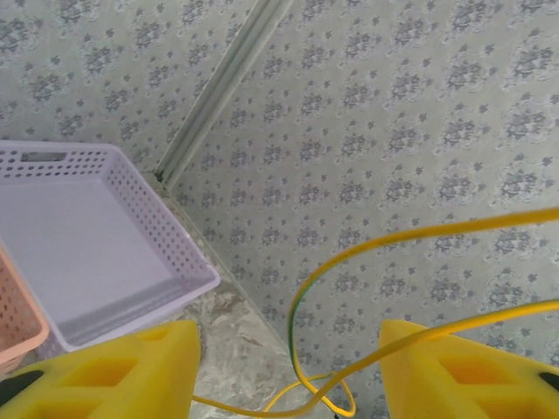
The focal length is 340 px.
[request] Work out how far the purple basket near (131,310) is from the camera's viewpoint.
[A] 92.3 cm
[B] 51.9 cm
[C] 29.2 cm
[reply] [B] 51.9 cm
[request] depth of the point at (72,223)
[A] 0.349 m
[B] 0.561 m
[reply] [B] 0.561 m
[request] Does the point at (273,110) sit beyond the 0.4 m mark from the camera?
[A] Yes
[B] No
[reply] [A] Yes
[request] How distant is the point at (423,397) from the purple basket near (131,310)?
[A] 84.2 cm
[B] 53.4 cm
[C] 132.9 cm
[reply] [B] 53.4 cm
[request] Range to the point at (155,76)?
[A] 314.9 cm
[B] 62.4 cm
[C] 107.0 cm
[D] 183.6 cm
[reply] [B] 62.4 cm
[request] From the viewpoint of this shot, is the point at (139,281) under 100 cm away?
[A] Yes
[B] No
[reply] [A] Yes
